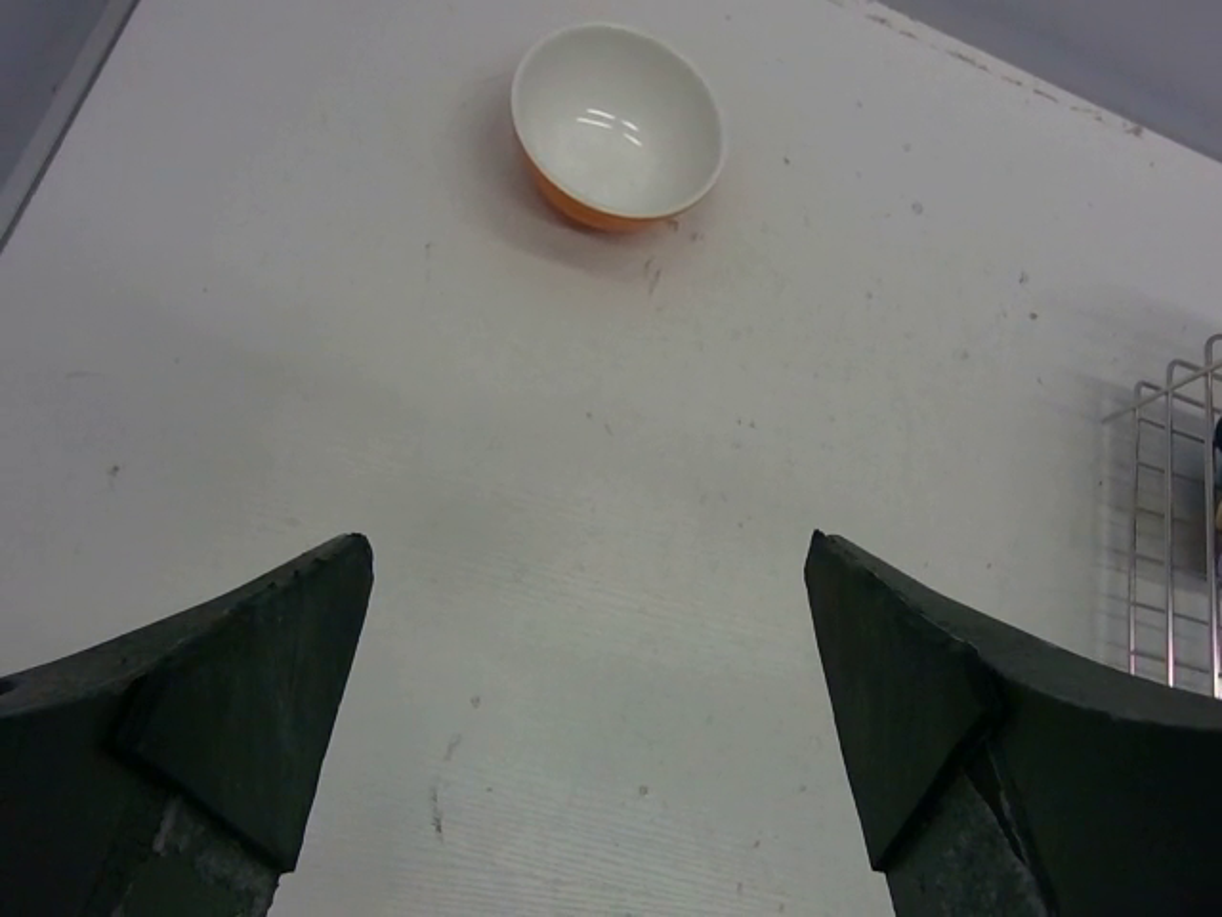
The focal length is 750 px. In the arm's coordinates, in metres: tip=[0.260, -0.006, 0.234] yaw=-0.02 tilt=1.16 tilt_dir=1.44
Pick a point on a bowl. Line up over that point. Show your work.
Bowl: pixel (617, 119)
Where the gripper would land: (475, 652)
Gap right in the picture ~ 0.062 m
Gap up in the picture ~ 0.308 m
Picture right, in the arm's axes = (cos(yaw), sin(yaw)) = (cos(-0.02), sin(-0.02)) = (1.000, -0.020)
Picture up, in the arm's axes = (-sin(yaw), cos(yaw)) = (0.020, 1.000)
Move = gap right * picture right + gap up * picture up = 0.062 * (1.000, -0.020) + 0.308 * (0.020, 1.000) = (0.068, 0.307) m
New position = tip + move = (0.260, -0.006) + (0.068, 0.307) = (0.328, 0.301) m
Distance to move = sqrt(0.068**2 + 0.307**2) = 0.314 m
Lined up before moving (within 0.02 m)? 0.314 >= 0.02, so no
